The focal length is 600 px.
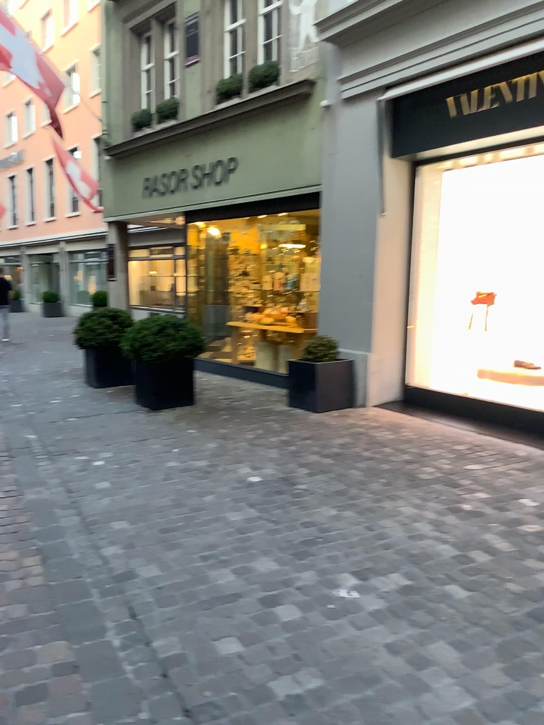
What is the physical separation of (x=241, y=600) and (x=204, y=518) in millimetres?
916

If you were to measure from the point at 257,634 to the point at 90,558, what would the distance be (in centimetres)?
103

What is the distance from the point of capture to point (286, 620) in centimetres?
237

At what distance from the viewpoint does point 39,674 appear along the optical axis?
2.03 metres

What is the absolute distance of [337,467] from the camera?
431 cm

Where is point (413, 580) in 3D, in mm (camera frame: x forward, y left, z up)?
(2680, -634, -1003)

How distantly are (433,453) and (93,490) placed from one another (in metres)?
2.46

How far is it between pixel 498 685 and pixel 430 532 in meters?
1.23

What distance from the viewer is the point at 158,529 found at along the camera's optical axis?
127 inches

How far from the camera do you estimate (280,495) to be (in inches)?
148

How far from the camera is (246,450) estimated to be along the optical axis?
15.4ft

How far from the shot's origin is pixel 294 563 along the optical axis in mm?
2852

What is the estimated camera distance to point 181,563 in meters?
2.85

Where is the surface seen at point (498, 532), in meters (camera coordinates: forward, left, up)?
(3.17, -1.20, -0.94)

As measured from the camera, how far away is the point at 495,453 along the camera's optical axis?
453 cm

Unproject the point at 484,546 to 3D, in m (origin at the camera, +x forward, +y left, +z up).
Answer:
(3.01, -1.07, -0.96)

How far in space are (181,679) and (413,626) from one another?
90cm
